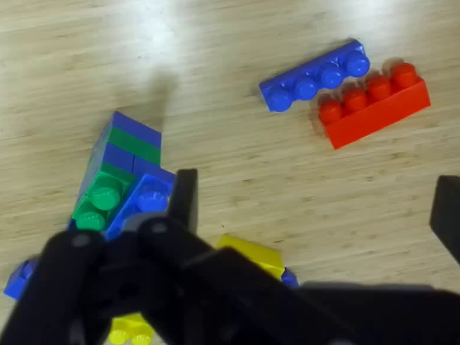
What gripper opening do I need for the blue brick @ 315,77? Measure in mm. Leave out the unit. 38
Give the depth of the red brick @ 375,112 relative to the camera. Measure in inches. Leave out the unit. 20.7
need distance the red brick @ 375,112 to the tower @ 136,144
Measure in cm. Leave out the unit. 28.3
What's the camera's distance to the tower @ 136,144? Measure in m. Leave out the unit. 0.477
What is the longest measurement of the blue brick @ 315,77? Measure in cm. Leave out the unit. 12.4
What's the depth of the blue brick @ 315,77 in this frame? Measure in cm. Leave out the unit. 49.9
